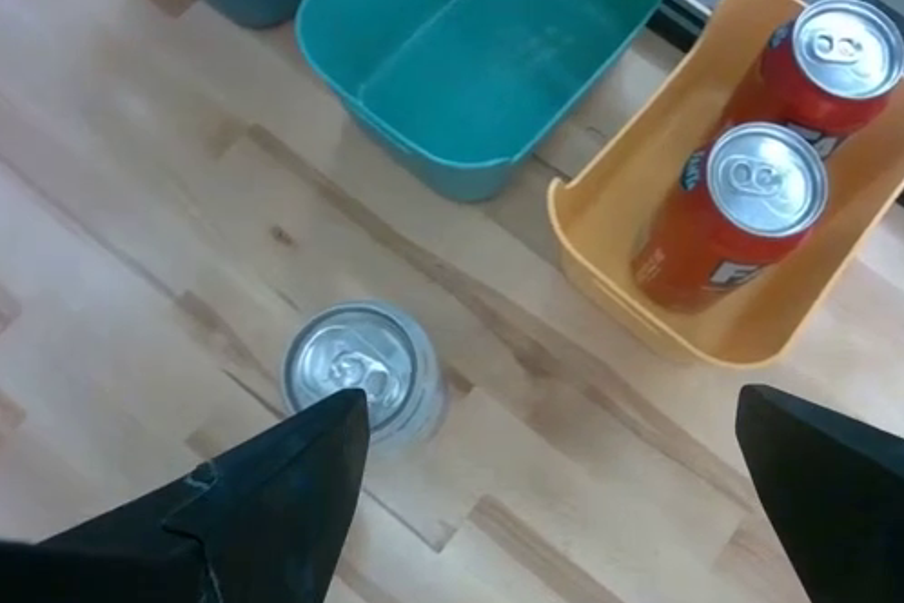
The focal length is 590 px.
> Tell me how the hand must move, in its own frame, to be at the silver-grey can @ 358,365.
left: 72 mm, down: 44 mm, forward: 118 mm
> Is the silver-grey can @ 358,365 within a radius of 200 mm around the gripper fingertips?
yes
